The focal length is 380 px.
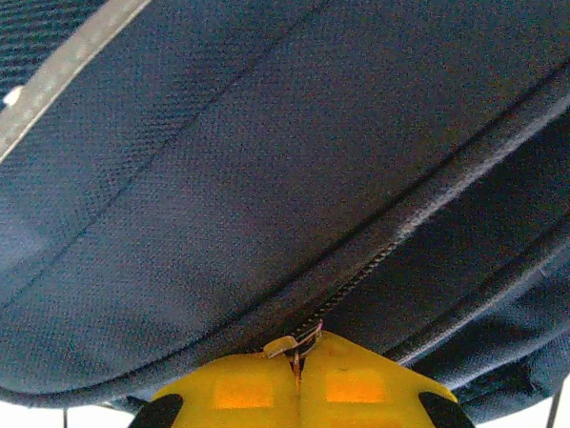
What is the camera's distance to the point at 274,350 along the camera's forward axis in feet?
0.259

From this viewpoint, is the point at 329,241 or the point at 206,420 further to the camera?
the point at 329,241

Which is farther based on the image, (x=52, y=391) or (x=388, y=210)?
(x=52, y=391)

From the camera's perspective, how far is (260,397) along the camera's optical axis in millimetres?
64

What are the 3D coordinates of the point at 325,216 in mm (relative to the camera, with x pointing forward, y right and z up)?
(77, 8, -1)

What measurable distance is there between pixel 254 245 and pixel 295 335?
0.022 m

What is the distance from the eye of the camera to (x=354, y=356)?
0.076 m

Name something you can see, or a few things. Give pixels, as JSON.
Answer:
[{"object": "backpack", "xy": [271, 125]}]

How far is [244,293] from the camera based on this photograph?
0.082 meters

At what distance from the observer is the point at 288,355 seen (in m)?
0.079

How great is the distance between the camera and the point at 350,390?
0.068m

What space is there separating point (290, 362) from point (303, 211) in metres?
0.031

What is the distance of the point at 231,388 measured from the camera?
0.069 metres

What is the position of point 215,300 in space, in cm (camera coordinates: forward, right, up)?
(8.3, -1.5, -1.9)

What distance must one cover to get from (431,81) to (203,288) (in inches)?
2.43

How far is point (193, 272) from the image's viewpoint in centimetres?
8.2

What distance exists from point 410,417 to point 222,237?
0.048 m
